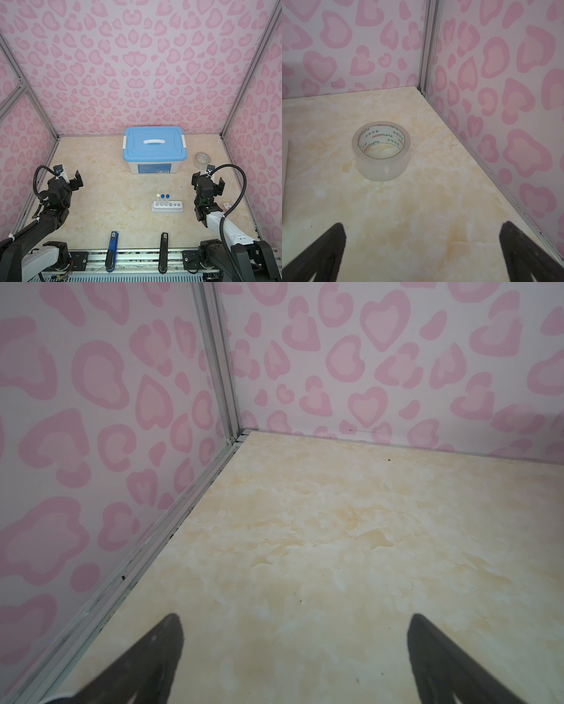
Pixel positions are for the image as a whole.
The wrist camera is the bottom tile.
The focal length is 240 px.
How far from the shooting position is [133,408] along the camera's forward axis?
0.34 meters

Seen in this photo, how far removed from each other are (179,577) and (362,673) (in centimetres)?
21.3

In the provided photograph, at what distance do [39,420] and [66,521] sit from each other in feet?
0.35

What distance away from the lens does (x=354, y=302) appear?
36.8 centimetres

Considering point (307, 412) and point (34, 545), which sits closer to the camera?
point (34, 545)

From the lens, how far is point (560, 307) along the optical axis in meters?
0.30

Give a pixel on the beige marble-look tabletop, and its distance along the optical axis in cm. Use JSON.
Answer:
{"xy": [329, 538], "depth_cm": 30.6}

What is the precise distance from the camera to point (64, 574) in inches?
11.31

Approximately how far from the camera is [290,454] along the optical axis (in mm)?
449

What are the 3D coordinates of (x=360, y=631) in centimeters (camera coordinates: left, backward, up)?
(-7.6, -22.5, -12.5)

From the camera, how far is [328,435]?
51.6 centimetres

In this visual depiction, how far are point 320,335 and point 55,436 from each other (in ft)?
1.30

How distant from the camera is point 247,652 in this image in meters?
0.22

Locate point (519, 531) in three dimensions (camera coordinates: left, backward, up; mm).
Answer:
(-306, -290, -46)

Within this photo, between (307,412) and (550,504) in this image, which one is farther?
(307,412)

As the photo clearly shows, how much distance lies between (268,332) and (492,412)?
0.42 m

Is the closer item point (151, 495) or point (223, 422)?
point (151, 495)

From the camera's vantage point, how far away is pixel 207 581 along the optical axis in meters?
0.28
